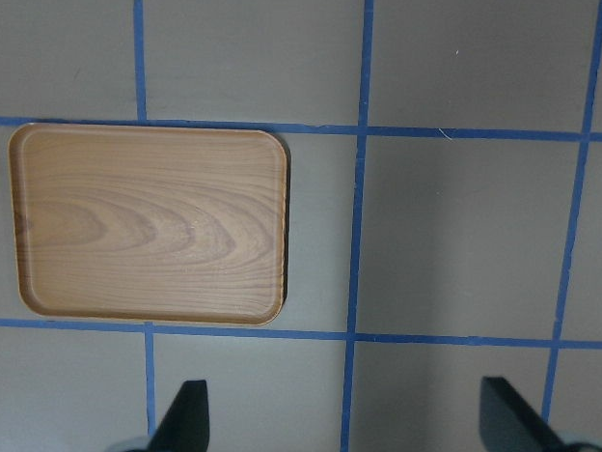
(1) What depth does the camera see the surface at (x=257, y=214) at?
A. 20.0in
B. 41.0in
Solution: A
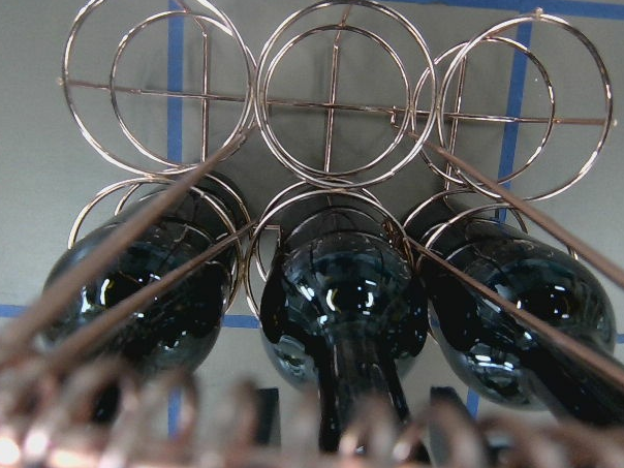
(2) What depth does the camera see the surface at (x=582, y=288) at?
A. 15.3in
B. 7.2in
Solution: B
